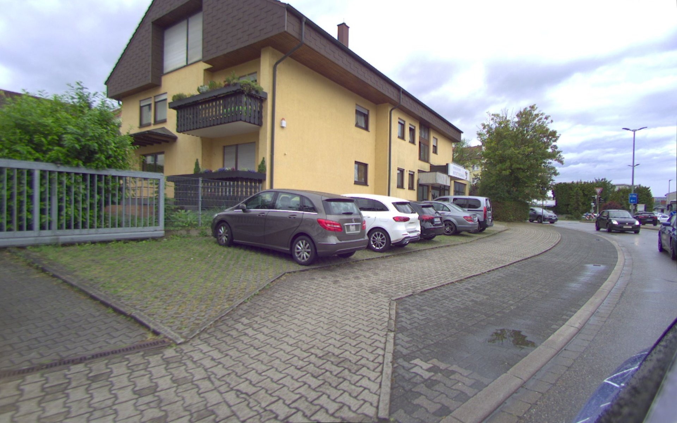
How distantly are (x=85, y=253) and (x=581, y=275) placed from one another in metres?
10.4

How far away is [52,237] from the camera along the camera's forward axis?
728cm

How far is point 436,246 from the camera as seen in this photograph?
11.6m

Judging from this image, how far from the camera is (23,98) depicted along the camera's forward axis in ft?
24.4

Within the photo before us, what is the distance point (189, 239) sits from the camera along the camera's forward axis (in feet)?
30.8

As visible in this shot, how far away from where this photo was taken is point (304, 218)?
7.46 m

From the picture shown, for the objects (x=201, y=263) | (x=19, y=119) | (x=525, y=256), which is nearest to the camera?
(x=201, y=263)

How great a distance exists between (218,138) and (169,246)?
790 centimetres

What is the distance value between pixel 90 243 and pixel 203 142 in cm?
810

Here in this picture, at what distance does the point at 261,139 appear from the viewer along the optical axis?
12768mm

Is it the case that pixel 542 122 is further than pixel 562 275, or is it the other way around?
pixel 542 122

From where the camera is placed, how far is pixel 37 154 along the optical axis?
7.31 meters

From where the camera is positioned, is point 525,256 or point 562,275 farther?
point 525,256

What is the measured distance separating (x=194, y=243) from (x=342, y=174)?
8979mm

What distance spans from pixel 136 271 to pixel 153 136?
11052mm

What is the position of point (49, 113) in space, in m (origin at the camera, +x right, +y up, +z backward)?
(-6.24, 1.98, -7.69)

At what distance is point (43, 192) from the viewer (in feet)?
24.5

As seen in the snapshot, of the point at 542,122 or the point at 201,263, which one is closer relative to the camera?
the point at 201,263

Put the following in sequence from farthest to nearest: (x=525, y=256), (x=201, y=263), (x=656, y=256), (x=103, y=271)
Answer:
(x=656, y=256)
(x=525, y=256)
(x=201, y=263)
(x=103, y=271)

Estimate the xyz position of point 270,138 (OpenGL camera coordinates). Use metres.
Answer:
(-2.30, 2.41, -12.73)

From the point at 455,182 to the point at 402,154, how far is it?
37.6 ft

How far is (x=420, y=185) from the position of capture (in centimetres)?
2238

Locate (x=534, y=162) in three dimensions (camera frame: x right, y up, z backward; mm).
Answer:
(17591, 3819, -30661)
